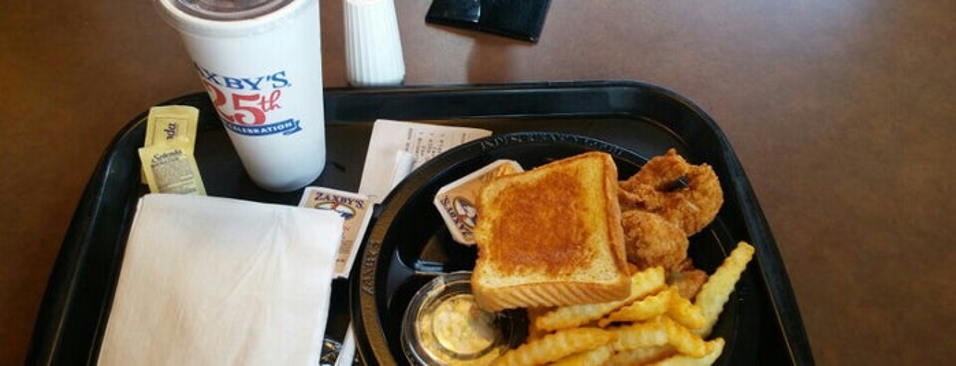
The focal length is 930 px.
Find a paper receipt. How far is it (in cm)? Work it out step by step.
Position in the image: (406, 150)
Edge pixels: (363, 172), (487, 130)
Apparent span = sqrt((487 - 363)**2 + (172 - 130)**2) = 131 px
Real span ~ 10.2 cm
Distance from the camera = focal length * real span / apparent span = 930 * 10.2 / 131 = 72.4 cm
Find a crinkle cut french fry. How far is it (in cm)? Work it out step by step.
Position in the image: (601, 309)
Edge pixels: (538, 328), (664, 276)
Apparent span = sqrt((664 - 538)**2 + (328 - 276)**2) = 136 px
Real span ~ 8.4 cm
Distance from the camera = focal length * real span / apparent span = 930 * 8.4 / 136 = 57.4 cm
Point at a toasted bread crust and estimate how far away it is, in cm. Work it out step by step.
Position in the image: (551, 236)
Edge pixels: (478, 301), (616, 179)
Apparent span = sqrt((616 - 478)**2 + (301 - 179)**2) = 184 px
Real span ~ 12.2 cm
Distance from the camera = focal length * real span / apparent span = 930 * 12.2 / 184 = 61.7 cm
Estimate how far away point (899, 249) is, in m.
0.708
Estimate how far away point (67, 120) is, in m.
0.787
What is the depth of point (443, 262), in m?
0.670
